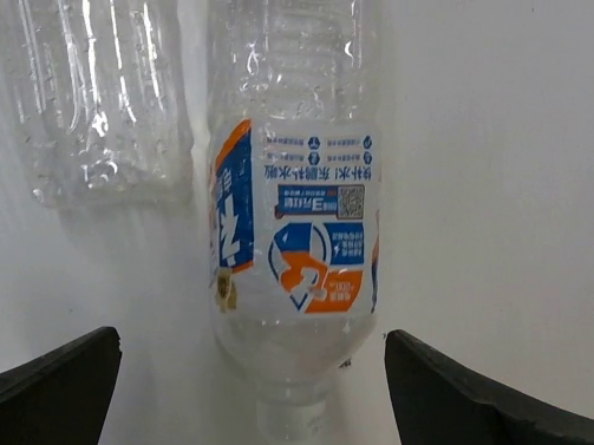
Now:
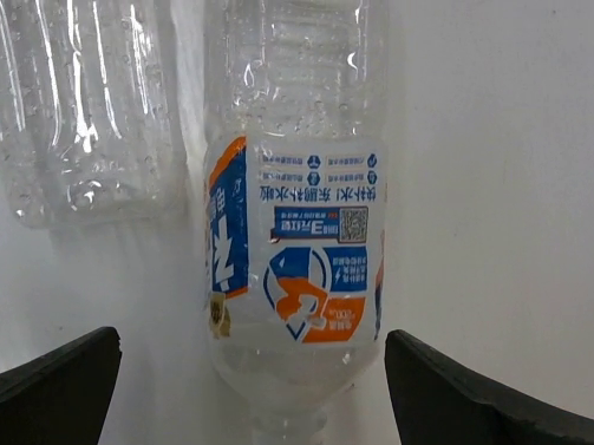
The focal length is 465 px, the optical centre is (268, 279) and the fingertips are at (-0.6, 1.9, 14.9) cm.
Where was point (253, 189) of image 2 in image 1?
[257, 168]
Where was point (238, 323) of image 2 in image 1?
[244, 296]
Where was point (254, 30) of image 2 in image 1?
[258, 20]
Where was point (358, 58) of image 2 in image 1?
[354, 47]
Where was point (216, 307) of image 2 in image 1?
[223, 282]
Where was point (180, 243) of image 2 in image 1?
[183, 230]
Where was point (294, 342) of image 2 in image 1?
[297, 313]
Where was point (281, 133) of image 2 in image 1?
[283, 117]
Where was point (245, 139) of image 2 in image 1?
[249, 122]
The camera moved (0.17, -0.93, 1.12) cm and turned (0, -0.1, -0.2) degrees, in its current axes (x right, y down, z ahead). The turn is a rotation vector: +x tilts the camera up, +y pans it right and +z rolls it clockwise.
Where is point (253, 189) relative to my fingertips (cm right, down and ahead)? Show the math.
Match in image 1: (257, 168)
Lens distortion: small
Without the rotation = (257, 168) rotated by (0, 0.1, 0.2) degrees = (258, 168)
Parallax in y = 168 - 189 = -21 px
Pixels from centre = 168 - 279 = -111 px
Depth = (focal length * move down - pixels from centre * move ahead) / parallax = (465 * (-0.93) - (-111) * 1.12) / (-21) = (-432.45 - (-124.32)) / (-21) = -308.13 / (-21) = 14.7 cm
Right of the camera = (x - centre x) * depth / focal length = (253 - 268) * 14.7 / 465 = -0.5 cm
Down from the camera = (y - centre y) * depth / focal length = (189 - 279) * 14.7 / 465 = -2.8 cm
Offset = (right, down, depth) - fingertips = (-0.5, -2.8, 14.7) - (-0.6, 1.9, 14.9) = (0.1, -4.7, -0.2) cm
Between the fingers? no
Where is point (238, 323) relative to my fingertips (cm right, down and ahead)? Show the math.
Match in image 1: (244, 296)
Lens distortion: small
Without the rotation = (244, 296) rotated by (0, 0.1, 0.2) degrees = (245, 296)
Parallax in y = 296 - 323 = -27 px
Pixels from centre = 296 - 279 = 17 px
Depth = (focal length * move down - pixels from centre * move ahead) / parallax = (465 * (-0.93) - 17 * 1.12) / (-27) = (-432.45 - 19.04) / (-27) = -451.49 / (-27) = 16.7 cm
Right of the camera = (x - centre x) * depth / focal length = (238 - 268) * 16.7 / 465 = -1.1 cm
Down from the camera = (y - centre y) * depth / focal length = (323 - 279) * 16.7 / 465 = 1.6 cm
Offset = (right, down, depth) - fingertips = (-1.1, 1.6, 16.7) - (-0.6, 1.9, 14.9) = (-0.5, -0.3, 1.8) cm
Between the fingers? maybe
